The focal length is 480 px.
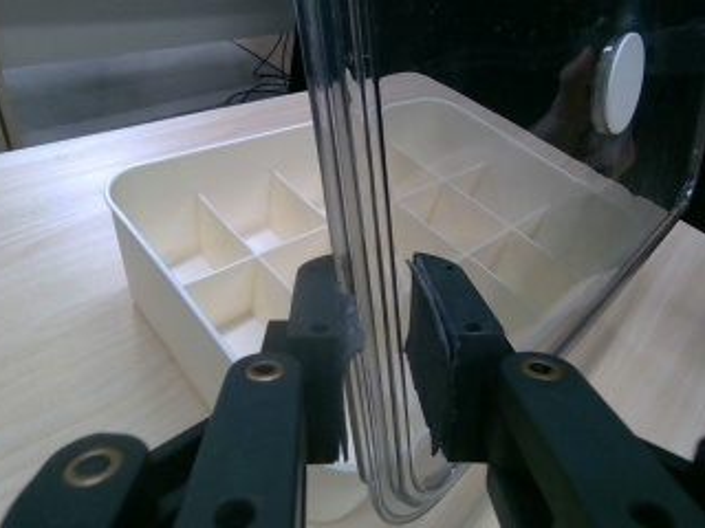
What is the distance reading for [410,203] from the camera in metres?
0.132

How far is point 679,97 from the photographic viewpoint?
273 millimetres

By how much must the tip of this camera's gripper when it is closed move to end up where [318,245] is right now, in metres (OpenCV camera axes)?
(-0.026, -0.019, 0.183)

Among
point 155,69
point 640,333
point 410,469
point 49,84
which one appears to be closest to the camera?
point 410,469

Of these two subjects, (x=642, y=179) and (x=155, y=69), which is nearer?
(x=642, y=179)

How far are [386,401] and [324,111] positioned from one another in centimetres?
5.8

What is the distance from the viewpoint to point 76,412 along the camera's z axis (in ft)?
0.741

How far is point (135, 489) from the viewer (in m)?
0.053

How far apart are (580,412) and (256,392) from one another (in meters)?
0.043

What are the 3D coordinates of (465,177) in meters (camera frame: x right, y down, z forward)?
(0.038, -0.029, 0.163)

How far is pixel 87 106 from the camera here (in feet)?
5.261

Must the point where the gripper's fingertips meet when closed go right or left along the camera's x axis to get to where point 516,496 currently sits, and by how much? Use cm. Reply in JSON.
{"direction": "right", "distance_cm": 1.9}

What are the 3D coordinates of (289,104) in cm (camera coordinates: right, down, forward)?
(-6.8, -17.1, 51.0)

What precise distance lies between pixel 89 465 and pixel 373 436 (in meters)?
0.059

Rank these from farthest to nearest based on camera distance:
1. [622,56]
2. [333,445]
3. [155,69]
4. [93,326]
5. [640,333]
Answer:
[155,69]
[640,333]
[93,326]
[622,56]
[333,445]

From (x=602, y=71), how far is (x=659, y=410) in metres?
0.227

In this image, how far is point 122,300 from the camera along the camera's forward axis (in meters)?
0.278

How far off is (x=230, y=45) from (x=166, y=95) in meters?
0.606

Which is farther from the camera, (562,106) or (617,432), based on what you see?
(562,106)

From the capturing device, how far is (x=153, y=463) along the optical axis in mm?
59

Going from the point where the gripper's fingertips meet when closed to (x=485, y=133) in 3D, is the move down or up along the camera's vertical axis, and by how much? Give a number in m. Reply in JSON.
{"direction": "up", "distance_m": 0.052}

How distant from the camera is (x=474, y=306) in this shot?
87 millimetres

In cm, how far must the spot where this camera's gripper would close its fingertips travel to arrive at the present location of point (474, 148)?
7.7

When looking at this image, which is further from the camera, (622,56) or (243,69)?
(243,69)

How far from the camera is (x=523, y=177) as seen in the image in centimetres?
18.8

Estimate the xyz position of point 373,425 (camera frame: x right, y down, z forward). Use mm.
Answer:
(4, 33, 99)

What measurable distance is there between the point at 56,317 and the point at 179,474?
24.1 cm
